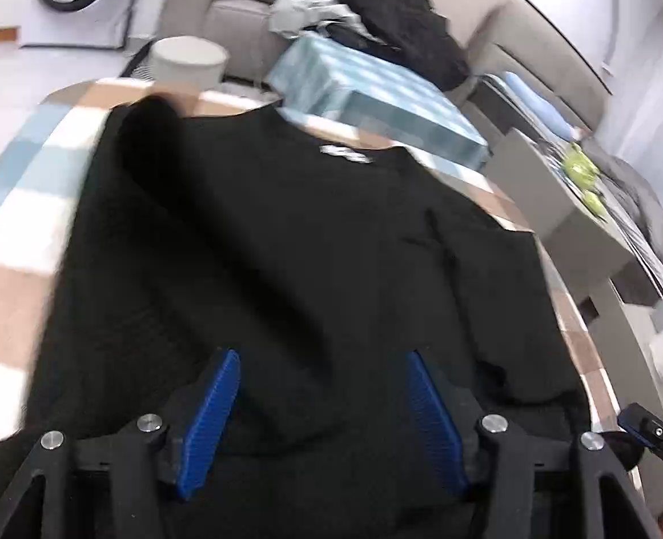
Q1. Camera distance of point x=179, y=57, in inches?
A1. Approx. 42.6 in.

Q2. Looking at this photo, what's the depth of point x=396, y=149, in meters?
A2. Approx. 0.453 m.

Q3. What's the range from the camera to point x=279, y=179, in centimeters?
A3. Approx. 30.1 cm.

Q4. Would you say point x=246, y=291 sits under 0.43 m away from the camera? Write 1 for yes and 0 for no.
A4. 1

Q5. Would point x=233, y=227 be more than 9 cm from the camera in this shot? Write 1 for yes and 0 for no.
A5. 1

